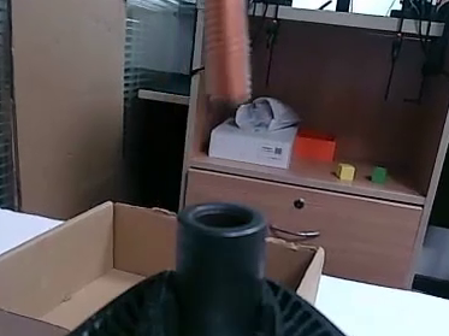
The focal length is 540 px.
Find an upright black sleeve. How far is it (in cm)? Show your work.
Position in the image: (220, 243)
Endpoints: (181, 292), (263, 295)
Span in pixels = √((263 - 181)² + (295 - 292)²) = 82 px
Physical span ≈ 2.0 cm
Depth = focal length · physical span / span in pixels = 540 · 2.0 / 82 = 13.2 cm
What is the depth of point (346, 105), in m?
1.578
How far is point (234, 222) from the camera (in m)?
0.136
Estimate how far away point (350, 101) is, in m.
1.572
